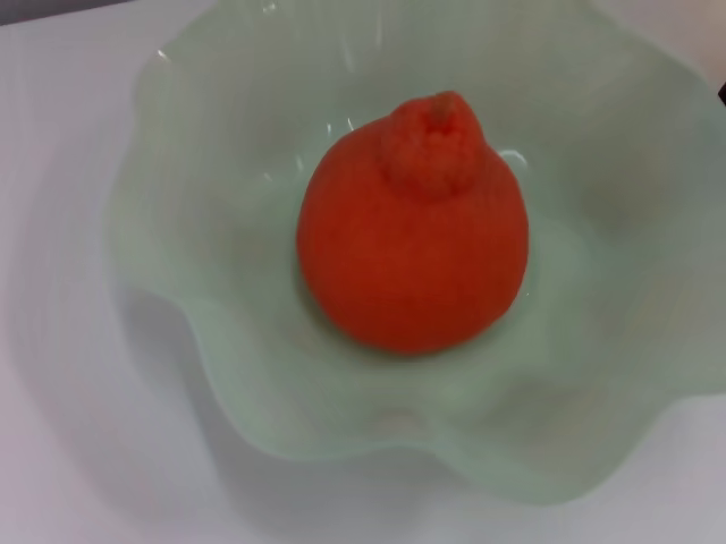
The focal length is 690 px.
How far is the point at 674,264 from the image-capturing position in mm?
250

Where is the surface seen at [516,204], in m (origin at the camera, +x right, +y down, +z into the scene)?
(0.055, -0.024, 0.237)

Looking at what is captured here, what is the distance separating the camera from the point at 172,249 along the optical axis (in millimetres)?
239

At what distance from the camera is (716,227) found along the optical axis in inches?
9.71

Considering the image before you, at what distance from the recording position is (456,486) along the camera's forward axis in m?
0.225

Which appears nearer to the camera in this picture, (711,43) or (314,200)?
(314,200)

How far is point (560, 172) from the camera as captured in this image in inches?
11.50

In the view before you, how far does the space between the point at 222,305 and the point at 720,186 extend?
18.3cm

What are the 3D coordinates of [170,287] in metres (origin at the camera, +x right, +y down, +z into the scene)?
(-0.061, 0.004, 0.229)

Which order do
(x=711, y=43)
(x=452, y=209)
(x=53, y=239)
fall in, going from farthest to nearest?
(x=711, y=43)
(x=53, y=239)
(x=452, y=209)

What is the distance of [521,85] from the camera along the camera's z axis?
0.296 meters

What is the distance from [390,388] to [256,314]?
0.180 ft

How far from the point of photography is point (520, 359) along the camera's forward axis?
250 millimetres

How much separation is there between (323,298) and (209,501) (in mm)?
75

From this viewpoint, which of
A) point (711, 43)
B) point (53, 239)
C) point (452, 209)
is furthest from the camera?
point (711, 43)

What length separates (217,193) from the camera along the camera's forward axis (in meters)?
0.262

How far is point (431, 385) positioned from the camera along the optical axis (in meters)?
0.243

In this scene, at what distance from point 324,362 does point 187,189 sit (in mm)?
80

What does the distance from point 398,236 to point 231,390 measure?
71 mm

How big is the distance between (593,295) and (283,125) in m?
0.140

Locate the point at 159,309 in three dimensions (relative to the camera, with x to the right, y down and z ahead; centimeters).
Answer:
(-7.1, 1.3, 25.2)

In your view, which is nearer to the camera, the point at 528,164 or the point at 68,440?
the point at 68,440

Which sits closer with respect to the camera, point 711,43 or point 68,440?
point 68,440
